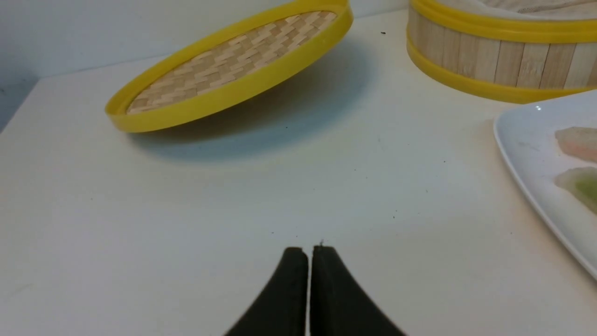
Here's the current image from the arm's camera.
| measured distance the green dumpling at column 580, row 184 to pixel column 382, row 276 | 15.0 cm |
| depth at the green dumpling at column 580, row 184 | 28.6 cm |
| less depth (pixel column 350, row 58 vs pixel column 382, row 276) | Pixel column 382, row 276 |
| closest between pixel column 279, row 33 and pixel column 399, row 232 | Pixel column 399, row 232 |
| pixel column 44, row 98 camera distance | 51.1 cm |
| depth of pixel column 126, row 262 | 30.4 cm |
